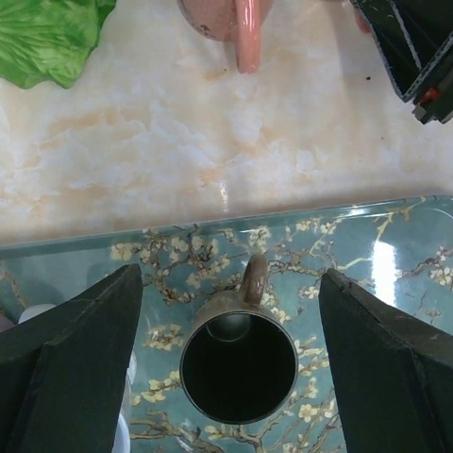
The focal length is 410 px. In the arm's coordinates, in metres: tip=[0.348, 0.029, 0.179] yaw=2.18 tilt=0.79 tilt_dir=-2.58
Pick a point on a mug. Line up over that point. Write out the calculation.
Mug: at (238, 356)
Going straight down, the gripper lands at: (217, 236)
Gap right in the picture ≈ 0.014 m
Gap up in the picture ≈ -0.081 m
Picture right, in the arm's axes = (cos(yaw), sin(yaw)) = (cos(2.18), sin(2.18)) = (-0.572, 0.820)
Picture up, in the arm's axes = (-sin(yaw), cos(yaw)) = (-0.820, -0.572)
Move = gap right × picture right + gap up × picture up = 0.014 × (-0.572, 0.820) + (-0.081) × (-0.820, -0.572) = (0.058, 0.058) m
New position = tip + move = (0.348, 0.029) + (0.058, 0.058) = (0.406, 0.087) m
Distance to move = √(0.058² + 0.058²) = 0.082 m
Lined up before moving (within 0.02 m)? 0.082 ≥ 0.02, so no
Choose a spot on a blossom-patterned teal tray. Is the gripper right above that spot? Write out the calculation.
Blossom-patterned teal tray: at (410, 245)
Going straight down, the gripper lands at: (217, 236)
Gap right in the picture ≈ 0.150 m
Gap up in the picture ≈ -0.008 m
Picture right, in the arm's axes = (cos(yaw), sin(yaw)) = (cos(2.18), sin(2.18)) = (-0.572, 0.820)
Picture up, in the arm's axes = (-sin(yaw), cos(yaw)) = (-0.820, -0.572)
Move = gap right × picture right + gap up × picture up = 0.150 × (-0.572, 0.820) + (-0.008) × (-0.820, -0.572) = (-0.079, 0.128) m
New position = tip + move = (0.348, 0.029) + (-0.079, 0.128) = (0.269, 0.157) m
Distance to move = √((-0.079)² + 0.128²) = 0.150 m
Lined up (within 0.02 m)? 0.150 ≥ 0.02, so no
